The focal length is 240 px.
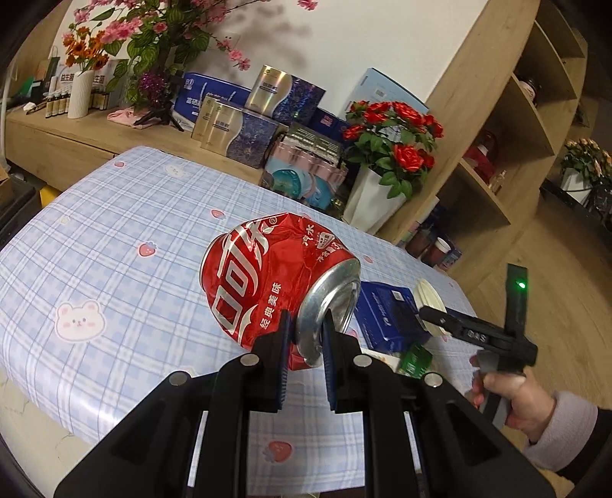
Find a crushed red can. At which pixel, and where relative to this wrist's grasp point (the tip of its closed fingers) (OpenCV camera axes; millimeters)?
(275,284), offset (-16, -18, 1)

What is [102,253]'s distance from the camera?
0.224 metres

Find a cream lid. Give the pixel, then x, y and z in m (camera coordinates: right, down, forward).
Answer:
(430, 303), at (0.171, 0.066, 0.282)

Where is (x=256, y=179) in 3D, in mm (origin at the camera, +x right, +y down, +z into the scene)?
(-142, -220, 659)

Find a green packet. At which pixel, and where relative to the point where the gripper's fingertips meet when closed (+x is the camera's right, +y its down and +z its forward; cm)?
(415, 358), offset (17.2, 12.7, 18.1)

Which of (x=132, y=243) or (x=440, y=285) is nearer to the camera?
(x=132, y=243)

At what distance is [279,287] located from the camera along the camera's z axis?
0.426ft

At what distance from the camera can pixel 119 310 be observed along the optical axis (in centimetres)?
19.4

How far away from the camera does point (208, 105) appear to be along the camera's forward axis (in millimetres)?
604

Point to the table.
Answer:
(114, 245)

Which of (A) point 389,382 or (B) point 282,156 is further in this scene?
(B) point 282,156

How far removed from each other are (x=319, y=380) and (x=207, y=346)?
0.457 feet

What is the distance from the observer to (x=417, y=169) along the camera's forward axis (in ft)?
1.618

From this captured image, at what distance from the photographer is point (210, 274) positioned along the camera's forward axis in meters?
0.148

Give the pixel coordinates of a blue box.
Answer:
(386, 310)

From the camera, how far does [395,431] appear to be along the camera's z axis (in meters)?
0.043

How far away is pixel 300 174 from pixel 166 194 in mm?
333

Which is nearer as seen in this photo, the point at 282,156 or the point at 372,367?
the point at 372,367

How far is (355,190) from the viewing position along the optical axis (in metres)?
0.679

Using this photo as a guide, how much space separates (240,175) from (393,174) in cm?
41.9

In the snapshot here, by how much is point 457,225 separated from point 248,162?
936 millimetres

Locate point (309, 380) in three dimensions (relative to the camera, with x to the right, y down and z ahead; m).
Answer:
(0.006, 0.151, 0.253)
